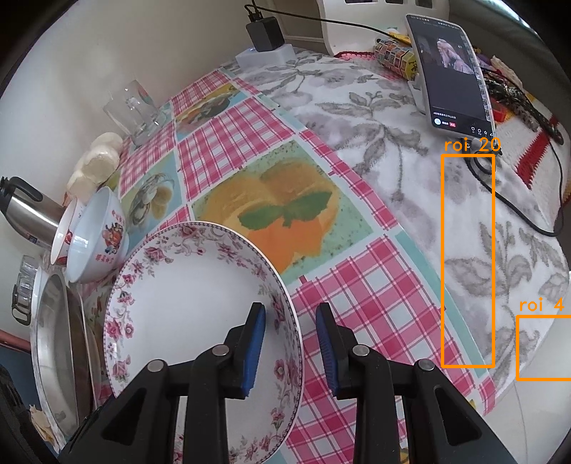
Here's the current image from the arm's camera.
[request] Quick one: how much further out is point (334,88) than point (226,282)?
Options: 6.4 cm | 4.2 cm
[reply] 6.4 cm
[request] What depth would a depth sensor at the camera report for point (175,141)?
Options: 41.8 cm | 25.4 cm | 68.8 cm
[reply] 25.4 cm
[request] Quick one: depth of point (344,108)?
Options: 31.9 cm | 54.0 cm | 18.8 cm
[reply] 18.8 cm
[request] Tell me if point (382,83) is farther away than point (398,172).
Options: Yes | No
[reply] Yes
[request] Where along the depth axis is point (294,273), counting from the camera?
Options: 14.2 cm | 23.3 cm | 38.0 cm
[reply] 14.2 cm
